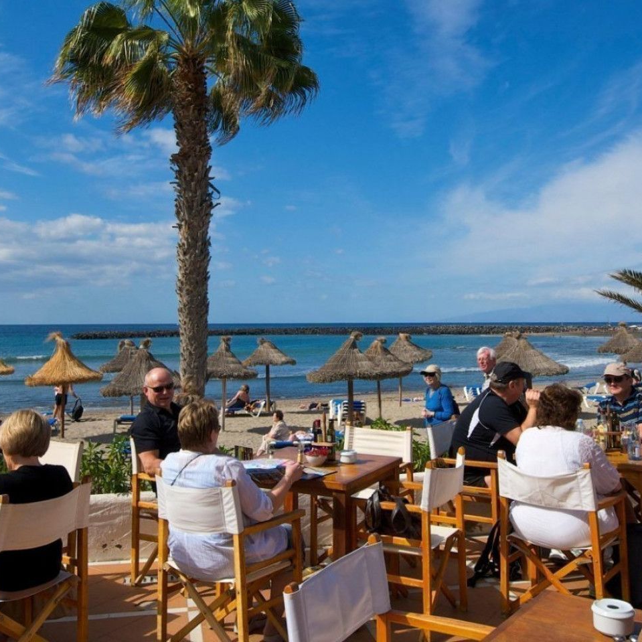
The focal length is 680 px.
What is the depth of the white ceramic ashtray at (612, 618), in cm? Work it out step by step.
Endpoints: (592, 618), (634, 618)
Actual span ≈ 11.4 cm
Apparent span = 634 − 592 = 42 px
Depth = focal length × actual span ÷ apparent span = 680 × 11.4 ÷ 42 = 184.6 cm
